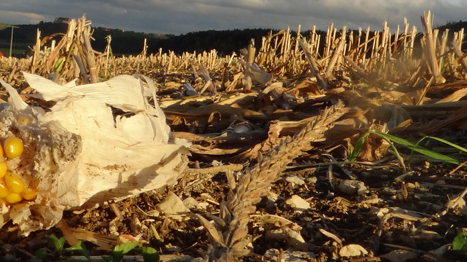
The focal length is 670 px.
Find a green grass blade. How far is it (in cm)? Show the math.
Pixel: (415, 148)
Opposite edges: (370, 130), (459, 163)
Size in pixels = sqrt((459 - 370)^2 + (163 - 130)^2) = 95 px
Actual size: about 6.3 cm
Depth = focal length * actual size / size in pixels = 670 * 6.3 / 95 = 44.4 cm
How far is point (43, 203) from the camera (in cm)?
36.2
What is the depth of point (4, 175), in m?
0.355
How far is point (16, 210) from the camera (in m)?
0.361
